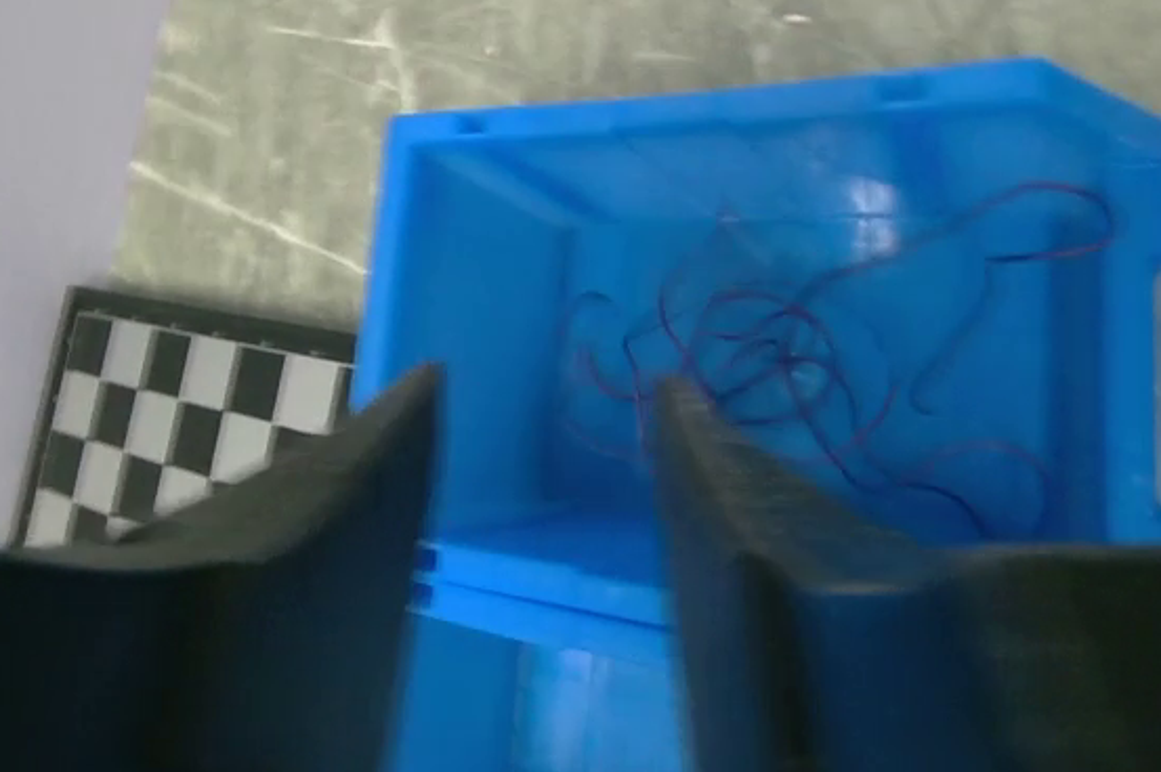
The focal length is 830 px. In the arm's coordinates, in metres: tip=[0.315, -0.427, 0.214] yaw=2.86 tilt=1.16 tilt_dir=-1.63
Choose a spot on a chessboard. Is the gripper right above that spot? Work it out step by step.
Chessboard: pixel (173, 399)
Going straight down, the gripper lands at: (794, 440)
Error right in the image ≈ -0.331 m
Error up in the image ≈ 0.025 m
Image right, in the arm's axes = (cos(yaw), sin(yaw)) = (cos(2.86), sin(2.86)) = (-0.961, 0.278)
Image up, in the arm's axes = (-sin(yaw), cos(yaw)) = (-0.278, -0.961)
Move = error right * image right + error up * image up = -0.331 * (-0.961, 0.278) + 0.025 * (-0.278, -0.961) = (0.311, -0.116) m
New position = tip + move = (0.315, -0.427) + (0.311, -0.116) = (0.626, -0.543) m
Length of the move = sqrt(0.311^2 + (-0.116)^2) = 0.332 m
Lined up (within 0.02 m)? 0.332 >= 0.02, so no
